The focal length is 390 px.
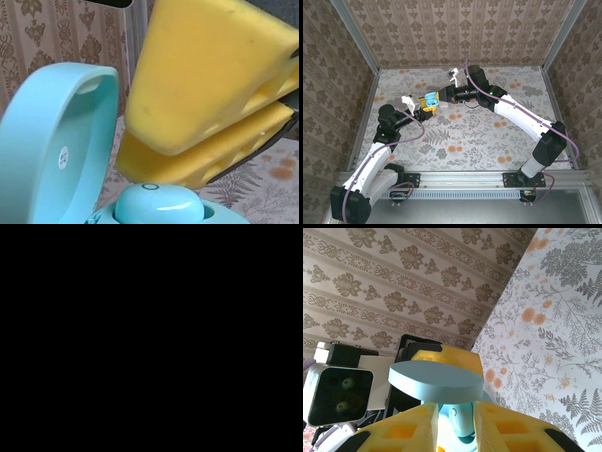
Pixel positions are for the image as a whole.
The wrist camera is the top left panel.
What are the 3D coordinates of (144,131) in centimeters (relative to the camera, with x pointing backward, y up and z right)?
(-8.7, -0.5, -0.1)

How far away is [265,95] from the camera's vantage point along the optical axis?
0.310 feet

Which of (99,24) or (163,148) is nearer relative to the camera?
(163,148)

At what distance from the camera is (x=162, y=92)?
0.09 m

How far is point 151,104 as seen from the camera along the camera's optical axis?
8.6cm

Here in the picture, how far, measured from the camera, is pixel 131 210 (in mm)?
85

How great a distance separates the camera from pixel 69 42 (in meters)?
0.79

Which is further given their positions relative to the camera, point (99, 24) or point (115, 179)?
point (99, 24)

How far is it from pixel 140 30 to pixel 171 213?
882 mm

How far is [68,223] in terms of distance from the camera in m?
0.08

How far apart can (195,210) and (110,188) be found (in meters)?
0.57

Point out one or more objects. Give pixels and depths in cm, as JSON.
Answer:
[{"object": "teal earbud", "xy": [156, 208], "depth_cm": 8.4}]

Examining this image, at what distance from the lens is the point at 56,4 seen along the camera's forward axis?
74.9 cm

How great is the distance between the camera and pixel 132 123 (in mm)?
88

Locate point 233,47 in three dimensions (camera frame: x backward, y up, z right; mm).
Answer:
(-81, 13, 18)

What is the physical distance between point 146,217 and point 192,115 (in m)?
0.02

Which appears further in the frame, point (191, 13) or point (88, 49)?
point (88, 49)
